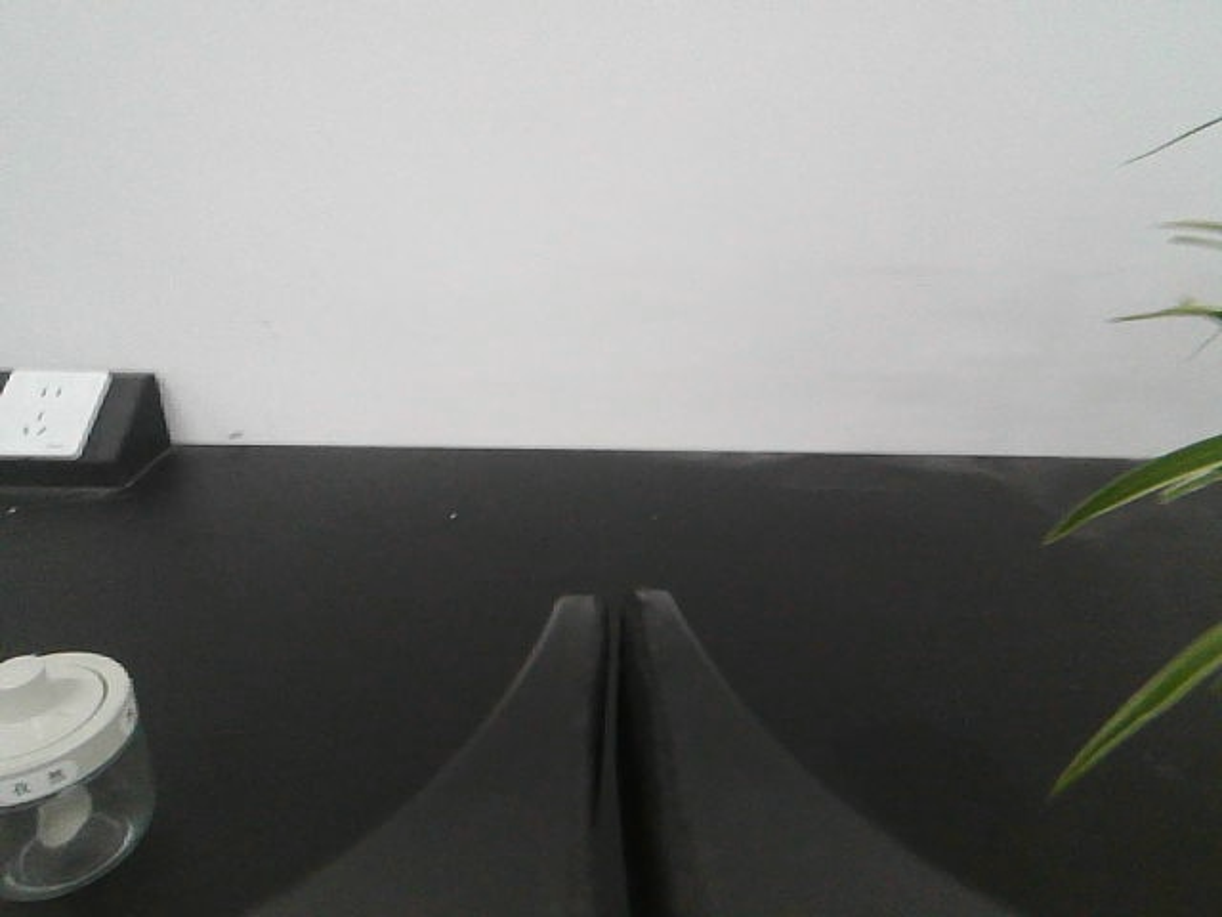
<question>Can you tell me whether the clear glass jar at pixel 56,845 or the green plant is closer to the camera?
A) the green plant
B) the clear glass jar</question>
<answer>B) the clear glass jar</answer>
